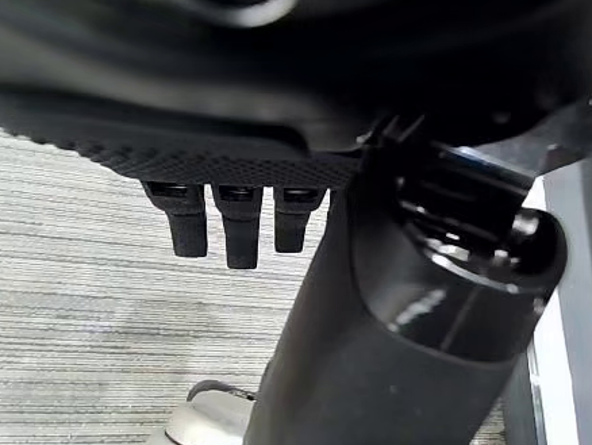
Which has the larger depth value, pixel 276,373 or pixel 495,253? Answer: Pixel 276,373
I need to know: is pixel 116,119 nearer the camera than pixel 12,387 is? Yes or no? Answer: Yes
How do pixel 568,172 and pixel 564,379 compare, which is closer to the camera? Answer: Pixel 564,379
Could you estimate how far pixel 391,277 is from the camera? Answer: 6.1 centimetres
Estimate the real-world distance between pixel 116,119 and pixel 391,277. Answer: 4.7 centimetres
